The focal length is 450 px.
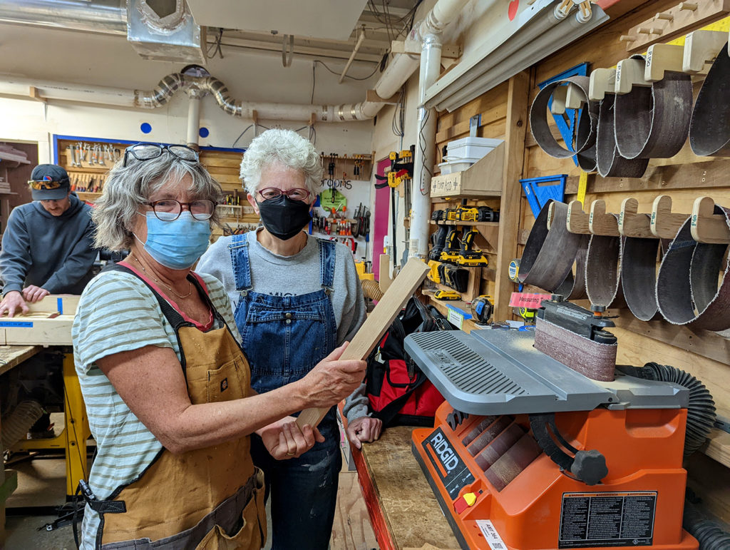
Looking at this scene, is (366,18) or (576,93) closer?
(576,93)

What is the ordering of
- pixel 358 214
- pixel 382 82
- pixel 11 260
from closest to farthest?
pixel 11 260 < pixel 382 82 < pixel 358 214

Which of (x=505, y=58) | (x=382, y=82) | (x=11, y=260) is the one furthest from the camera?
(x=382, y=82)

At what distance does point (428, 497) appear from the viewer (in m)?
1.12

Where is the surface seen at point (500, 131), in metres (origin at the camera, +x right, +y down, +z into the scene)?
(0.76, -0.81, 2.56)

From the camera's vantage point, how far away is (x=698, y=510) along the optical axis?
1.12 metres

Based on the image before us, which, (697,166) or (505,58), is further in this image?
(505,58)

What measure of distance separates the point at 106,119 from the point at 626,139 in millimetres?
6452

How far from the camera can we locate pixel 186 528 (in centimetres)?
101

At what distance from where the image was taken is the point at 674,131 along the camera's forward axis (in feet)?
3.52

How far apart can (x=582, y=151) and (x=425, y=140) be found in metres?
2.14

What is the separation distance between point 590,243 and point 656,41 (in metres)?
0.61

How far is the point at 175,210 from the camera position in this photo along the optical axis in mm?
1091

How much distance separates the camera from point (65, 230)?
129 inches

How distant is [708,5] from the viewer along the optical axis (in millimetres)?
1075

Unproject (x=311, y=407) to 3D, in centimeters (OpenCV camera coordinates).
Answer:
(-12, 30, 102)

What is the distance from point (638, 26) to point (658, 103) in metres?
0.37

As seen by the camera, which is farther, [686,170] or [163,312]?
[686,170]

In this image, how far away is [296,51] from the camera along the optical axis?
562 centimetres

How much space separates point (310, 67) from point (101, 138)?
288cm

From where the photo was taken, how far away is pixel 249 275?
1.46m

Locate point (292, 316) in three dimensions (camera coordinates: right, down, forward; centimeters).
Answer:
(-23, 13, 145)

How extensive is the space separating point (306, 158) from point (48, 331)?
1.85 metres
